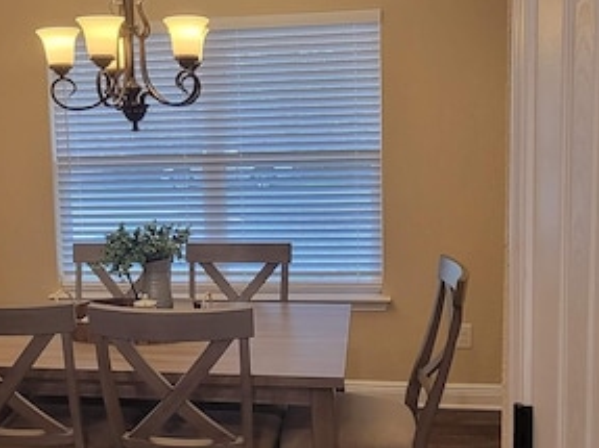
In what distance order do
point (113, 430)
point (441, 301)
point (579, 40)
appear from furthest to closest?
point (441, 301) > point (113, 430) > point (579, 40)

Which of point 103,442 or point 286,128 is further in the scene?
point 286,128

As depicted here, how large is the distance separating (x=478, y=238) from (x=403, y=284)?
16.6 inches

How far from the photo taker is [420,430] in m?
2.39

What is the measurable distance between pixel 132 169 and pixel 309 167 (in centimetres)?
92

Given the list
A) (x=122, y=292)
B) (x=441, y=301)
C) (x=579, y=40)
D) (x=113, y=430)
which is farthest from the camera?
(x=122, y=292)

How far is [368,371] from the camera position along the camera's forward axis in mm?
3908

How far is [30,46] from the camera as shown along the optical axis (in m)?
3.77

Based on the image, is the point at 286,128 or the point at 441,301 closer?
the point at 441,301

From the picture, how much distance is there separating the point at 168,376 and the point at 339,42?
2.09 m

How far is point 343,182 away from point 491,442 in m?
1.39

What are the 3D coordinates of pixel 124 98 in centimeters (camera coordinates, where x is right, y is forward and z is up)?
(-61, 259, 43)

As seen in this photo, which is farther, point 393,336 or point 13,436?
point 393,336

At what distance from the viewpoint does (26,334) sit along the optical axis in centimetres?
202

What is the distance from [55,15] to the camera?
12.2ft

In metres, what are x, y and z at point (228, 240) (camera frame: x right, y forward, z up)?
(-0.37, 3.89, -0.09)

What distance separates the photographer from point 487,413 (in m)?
3.82

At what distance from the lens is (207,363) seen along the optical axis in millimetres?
2018

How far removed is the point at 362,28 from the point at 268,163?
0.80 metres

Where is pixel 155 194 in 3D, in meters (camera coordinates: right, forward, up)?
(-0.75, 3.90, 0.15)

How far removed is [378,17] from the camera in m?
3.64

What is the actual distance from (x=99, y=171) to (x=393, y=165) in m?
1.51

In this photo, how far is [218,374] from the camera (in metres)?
2.14
